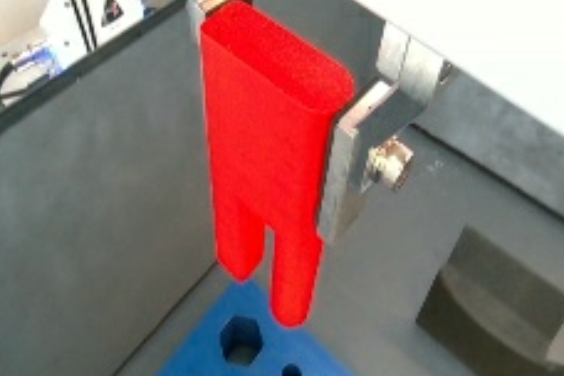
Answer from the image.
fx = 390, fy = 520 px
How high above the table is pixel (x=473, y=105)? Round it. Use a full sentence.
Pixel (x=473, y=105) is 2 inches above the table.
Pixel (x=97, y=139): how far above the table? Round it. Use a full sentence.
Relative to the table, the height of pixel (x=97, y=139) is 5 inches.
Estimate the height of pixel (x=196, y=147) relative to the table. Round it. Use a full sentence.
Measured up from the table, pixel (x=196, y=147) is at 3 inches.
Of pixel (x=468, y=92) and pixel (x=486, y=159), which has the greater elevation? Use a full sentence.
The one that's higher is pixel (x=468, y=92).
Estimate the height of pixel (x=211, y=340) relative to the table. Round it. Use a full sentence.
Measured up from the table, pixel (x=211, y=340) is at 2 inches.
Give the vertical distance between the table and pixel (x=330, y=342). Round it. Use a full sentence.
Pixel (x=330, y=342) is 0 inches above the table.
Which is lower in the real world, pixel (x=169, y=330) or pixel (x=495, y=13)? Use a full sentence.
Of pixel (x=169, y=330) and pixel (x=495, y=13), pixel (x=169, y=330) is lower.
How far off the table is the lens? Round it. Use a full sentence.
The camera is 15 inches above the table.
